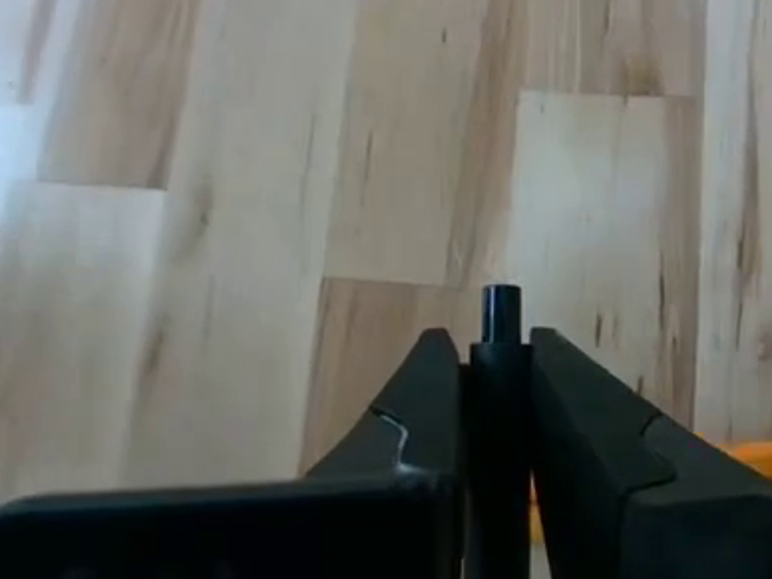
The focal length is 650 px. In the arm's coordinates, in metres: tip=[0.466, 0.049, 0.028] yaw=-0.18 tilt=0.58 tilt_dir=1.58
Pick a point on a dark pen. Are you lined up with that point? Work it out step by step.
Dark pen: at (500, 307)
Spot straight below the gripper: (520, 374)
Gap right in the image ≈ -0.001 m
Gap up in the image ≈ 0.008 m
Image right, in the arm's axes = (cos(yaw), sin(yaw)) = (cos(-0.18), sin(-0.18)) = (0.984, -0.179)
Image up, in the arm's axes = (-sin(yaw), cos(yaw)) = (0.179, 0.984)
Move = gap right · image right + gap up · image up = -0.001 · (0.984, -0.179) + 0.008 · (0.179, 0.984) = (0.000, 0.008) m
Target = tip + move = (0.466, 0.049) + (0.000, 0.008) = (0.466, 0.057) m
Length of the move = √(0.000² + 0.008²) = 0.008 m
Lined up (within 0.02 m)? 0.008 < 0.02, so yes
